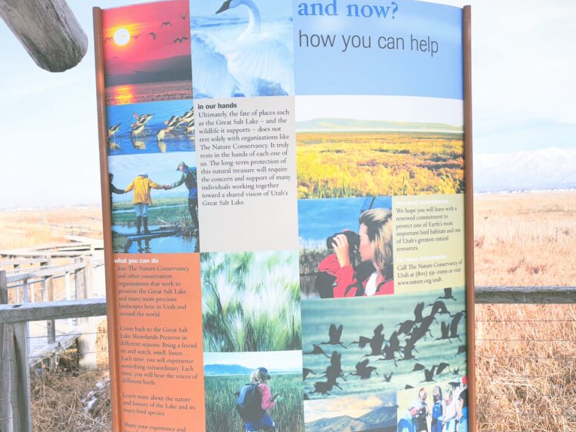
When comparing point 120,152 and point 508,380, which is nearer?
point 120,152

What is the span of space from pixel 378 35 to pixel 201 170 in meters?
0.50

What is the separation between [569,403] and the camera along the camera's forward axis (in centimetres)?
408

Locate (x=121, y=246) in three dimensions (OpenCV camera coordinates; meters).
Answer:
(-0.39, 0.07, 1.23)

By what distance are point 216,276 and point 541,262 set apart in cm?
1082

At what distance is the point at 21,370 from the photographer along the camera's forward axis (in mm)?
2233

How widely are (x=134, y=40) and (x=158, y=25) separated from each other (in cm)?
7

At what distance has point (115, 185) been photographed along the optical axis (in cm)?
123

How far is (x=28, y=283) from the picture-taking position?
6728 millimetres

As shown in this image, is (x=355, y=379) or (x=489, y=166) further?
(x=489, y=166)

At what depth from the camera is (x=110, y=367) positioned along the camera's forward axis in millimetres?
1256

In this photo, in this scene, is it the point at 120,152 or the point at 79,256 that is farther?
the point at 79,256

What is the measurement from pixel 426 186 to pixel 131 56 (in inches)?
29.0

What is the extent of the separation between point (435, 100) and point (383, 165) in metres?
0.22

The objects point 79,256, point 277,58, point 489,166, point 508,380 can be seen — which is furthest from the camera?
point 489,166

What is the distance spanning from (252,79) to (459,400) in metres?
0.93

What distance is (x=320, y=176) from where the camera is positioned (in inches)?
46.7

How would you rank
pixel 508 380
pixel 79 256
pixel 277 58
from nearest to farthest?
pixel 277 58
pixel 508 380
pixel 79 256

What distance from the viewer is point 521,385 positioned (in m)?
4.30

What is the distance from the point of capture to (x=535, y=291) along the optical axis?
2.31 m

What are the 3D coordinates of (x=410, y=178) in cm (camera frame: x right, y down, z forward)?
(28, -9, 125)

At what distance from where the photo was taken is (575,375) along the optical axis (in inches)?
179

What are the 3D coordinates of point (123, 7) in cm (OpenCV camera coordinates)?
(-37, -46, 121)
